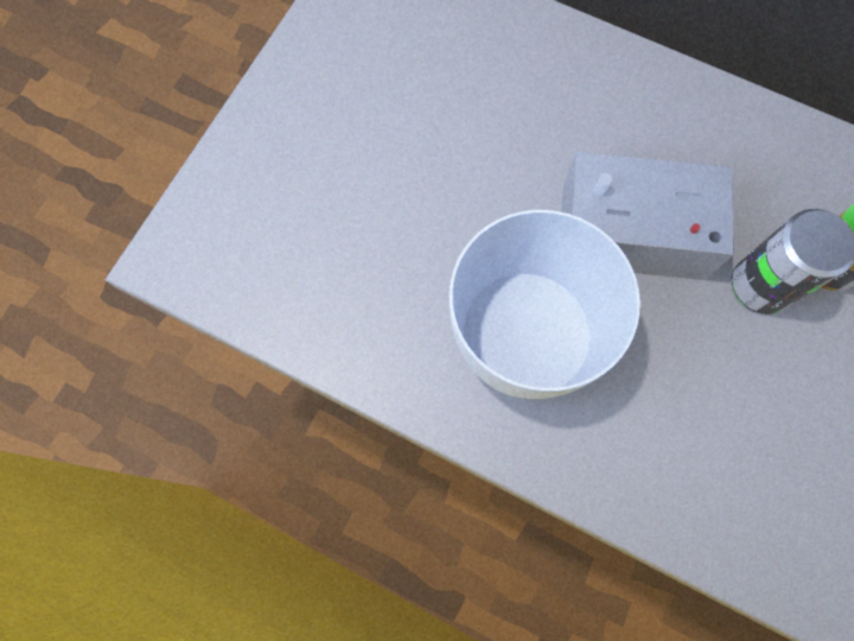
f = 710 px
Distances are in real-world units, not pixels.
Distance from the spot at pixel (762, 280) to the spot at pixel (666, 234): 10.3 centimeters
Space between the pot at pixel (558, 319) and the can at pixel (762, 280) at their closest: 14.1 centimeters
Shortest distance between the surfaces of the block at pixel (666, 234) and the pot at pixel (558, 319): 0.8 centimeters
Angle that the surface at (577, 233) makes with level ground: 87 deg
